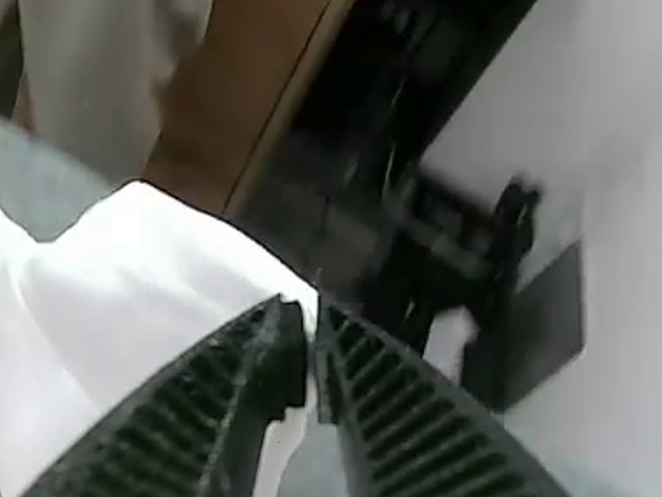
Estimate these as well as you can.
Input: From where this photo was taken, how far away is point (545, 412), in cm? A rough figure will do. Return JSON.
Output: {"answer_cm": 103}
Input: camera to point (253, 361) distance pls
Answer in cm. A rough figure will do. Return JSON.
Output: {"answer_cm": 12}
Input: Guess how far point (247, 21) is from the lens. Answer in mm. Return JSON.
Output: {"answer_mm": 923}
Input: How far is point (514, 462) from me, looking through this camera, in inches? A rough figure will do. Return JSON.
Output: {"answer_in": 4}
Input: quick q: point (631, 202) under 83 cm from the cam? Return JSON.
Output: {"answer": false}
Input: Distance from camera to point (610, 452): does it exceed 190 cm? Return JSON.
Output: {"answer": false}
